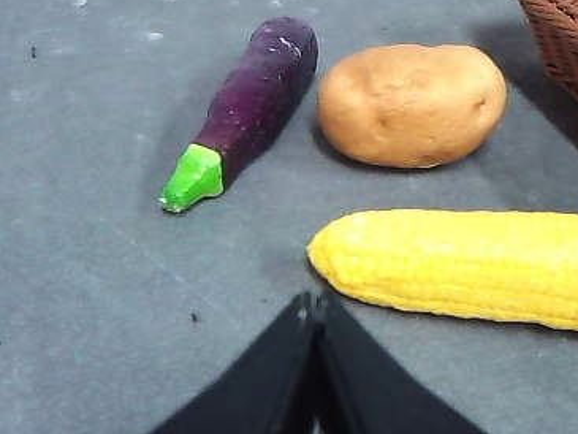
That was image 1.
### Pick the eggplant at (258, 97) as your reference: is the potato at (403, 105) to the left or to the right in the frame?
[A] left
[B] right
[B]

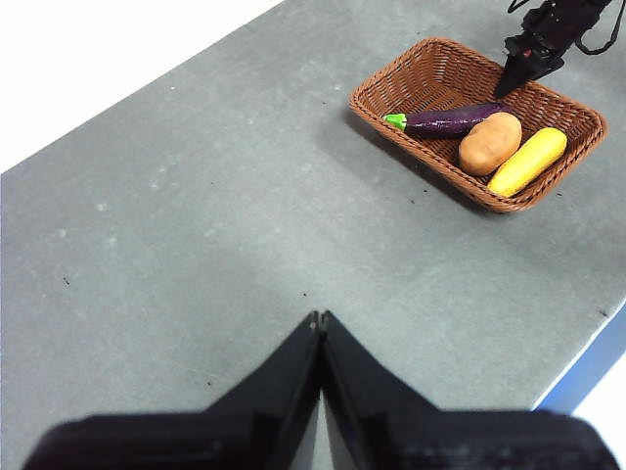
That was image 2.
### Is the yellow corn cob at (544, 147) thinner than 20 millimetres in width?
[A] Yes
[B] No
[B]

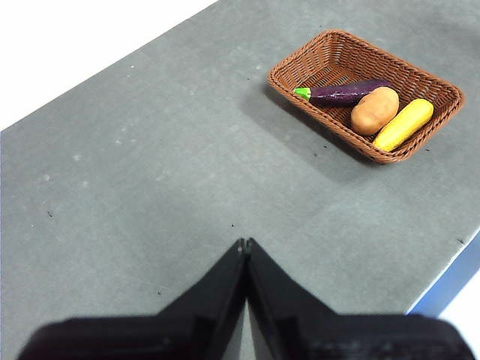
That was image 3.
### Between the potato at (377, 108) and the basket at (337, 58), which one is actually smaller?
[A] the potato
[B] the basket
[A]

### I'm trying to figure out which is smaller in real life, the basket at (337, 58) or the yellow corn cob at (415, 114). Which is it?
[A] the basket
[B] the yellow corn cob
[B]

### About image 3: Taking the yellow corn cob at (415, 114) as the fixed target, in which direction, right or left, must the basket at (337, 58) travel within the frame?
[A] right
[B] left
[A]

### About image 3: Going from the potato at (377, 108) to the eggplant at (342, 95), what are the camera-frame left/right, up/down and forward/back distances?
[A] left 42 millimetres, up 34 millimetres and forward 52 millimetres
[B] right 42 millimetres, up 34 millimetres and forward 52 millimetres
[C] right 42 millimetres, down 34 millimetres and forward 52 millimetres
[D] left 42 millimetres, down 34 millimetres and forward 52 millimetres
[A]

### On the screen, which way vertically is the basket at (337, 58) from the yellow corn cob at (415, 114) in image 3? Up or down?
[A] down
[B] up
[B]

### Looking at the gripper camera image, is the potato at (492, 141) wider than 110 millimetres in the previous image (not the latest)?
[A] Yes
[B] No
[B]

